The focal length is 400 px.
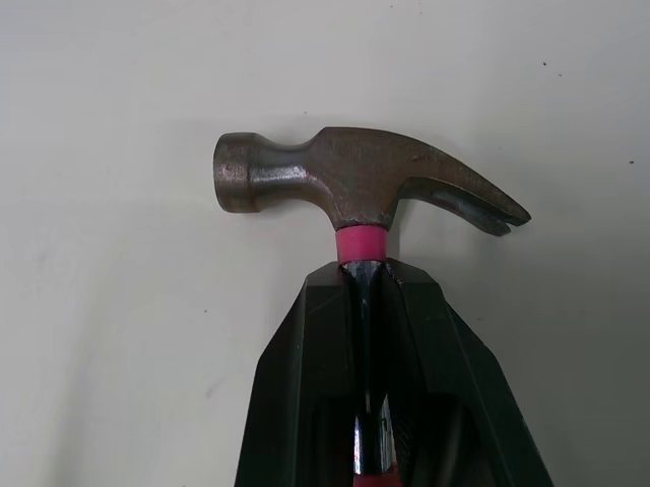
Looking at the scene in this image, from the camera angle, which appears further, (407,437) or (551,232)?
(551,232)

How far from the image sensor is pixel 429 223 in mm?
102

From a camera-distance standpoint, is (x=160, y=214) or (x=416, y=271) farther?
(x=160, y=214)

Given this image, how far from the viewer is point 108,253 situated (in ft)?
0.36

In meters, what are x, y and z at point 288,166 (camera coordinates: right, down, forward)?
(-0.009, -0.018, 0.096)

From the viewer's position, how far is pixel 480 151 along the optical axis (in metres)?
0.10

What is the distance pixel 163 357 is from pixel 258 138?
61 mm

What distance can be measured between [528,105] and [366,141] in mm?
48

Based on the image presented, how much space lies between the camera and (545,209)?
0.331 feet

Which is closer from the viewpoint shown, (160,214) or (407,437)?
(407,437)

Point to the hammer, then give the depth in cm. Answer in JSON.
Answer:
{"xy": [356, 187], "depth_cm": 9.4}

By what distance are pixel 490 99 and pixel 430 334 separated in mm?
73

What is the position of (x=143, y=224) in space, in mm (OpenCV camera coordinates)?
(-50, -5, 110)

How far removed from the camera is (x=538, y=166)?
4.05 inches

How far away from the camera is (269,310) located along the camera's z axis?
0.341ft

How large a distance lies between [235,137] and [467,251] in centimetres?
6.4

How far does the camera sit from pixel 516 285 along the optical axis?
99mm

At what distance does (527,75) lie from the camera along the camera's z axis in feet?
0.36
